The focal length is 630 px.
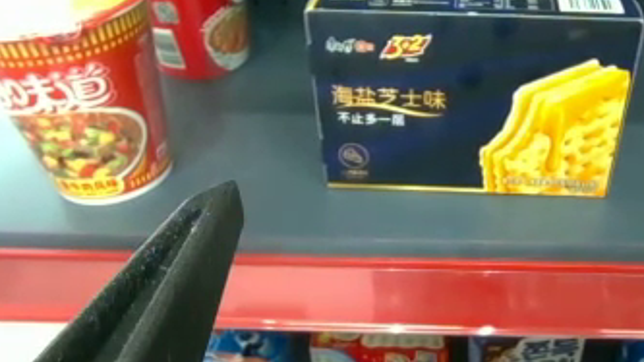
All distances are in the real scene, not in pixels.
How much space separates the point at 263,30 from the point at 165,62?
0.092 meters

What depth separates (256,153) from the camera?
389 millimetres

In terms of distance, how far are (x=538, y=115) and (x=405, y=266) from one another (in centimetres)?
9.9

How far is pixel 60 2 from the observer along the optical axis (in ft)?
1.071

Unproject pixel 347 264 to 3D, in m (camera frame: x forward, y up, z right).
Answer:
(0.310, -0.041, 0.013)

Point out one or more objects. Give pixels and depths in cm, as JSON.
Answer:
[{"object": "blue box", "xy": [476, 90], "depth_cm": 30.1}]

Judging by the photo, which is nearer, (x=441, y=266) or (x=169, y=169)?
(x=441, y=266)

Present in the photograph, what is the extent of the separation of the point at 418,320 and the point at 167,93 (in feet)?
0.813

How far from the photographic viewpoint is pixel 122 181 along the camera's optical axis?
0.357 m

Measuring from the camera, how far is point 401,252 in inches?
12.14

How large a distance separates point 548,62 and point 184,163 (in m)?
0.215

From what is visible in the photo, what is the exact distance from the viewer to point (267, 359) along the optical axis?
64.7 cm

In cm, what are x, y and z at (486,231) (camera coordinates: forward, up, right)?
(31.1, -2.5, 8.3)

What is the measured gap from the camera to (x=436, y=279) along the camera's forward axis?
0.988 feet

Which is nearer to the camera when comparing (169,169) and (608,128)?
(608,128)

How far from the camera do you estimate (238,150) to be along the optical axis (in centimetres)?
39.5

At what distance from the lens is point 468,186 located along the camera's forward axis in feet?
1.098
